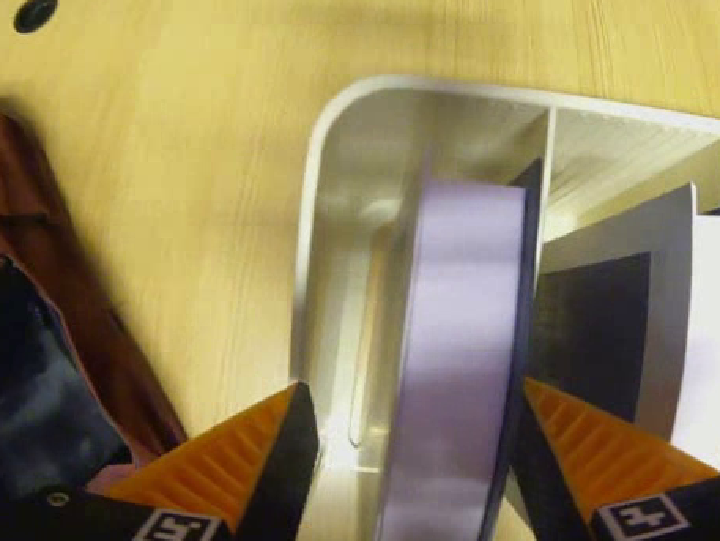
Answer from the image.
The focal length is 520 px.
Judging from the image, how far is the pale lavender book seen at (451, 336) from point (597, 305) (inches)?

As the crow flies, the pale lavender book seen at (451, 336) to point (597, 305) is 3 in.

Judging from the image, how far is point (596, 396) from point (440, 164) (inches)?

As the crow flies, point (596, 396) to point (440, 164) is 6 in.

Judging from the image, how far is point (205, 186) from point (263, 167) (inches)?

As the crow flies, point (205, 186) to point (263, 167) is 2 in.

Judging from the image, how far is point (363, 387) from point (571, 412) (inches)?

As the crow flies, point (363, 387) to point (571, 412) is 10 in.

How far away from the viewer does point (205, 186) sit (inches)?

The distance from the camera to point (205, 186) is 14 in.

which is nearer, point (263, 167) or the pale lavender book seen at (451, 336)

Depth-wise, of point (263, 167) and the pale lavender book seen at (451, 336), the nearer is the pale lavender book seen at (451, 336).

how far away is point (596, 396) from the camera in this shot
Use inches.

The distance from the camera to point (596, 396) comes out to 7 in.

